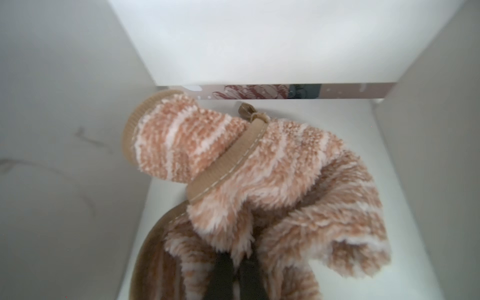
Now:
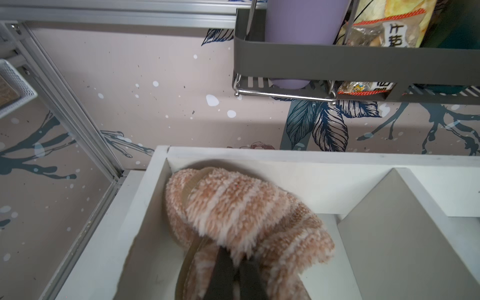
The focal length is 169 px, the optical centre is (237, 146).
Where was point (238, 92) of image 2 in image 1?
out of view
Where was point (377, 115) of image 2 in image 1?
out of view
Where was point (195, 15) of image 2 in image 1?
out of view
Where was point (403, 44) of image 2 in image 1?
out of view
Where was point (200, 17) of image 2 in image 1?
out of view
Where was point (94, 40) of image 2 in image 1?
out of view
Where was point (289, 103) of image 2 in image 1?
out of view
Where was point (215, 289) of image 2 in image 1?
on the gripper
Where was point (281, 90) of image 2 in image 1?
out of view
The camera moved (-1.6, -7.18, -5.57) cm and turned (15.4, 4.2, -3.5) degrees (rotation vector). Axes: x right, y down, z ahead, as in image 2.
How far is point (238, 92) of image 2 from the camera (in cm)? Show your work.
In image 1: out of view, so can't triangulate
Depth ~ 20.7 cm
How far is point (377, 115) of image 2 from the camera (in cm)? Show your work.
In image 1: out of view, so can't triangulate
Depth ~ 43.6 cm
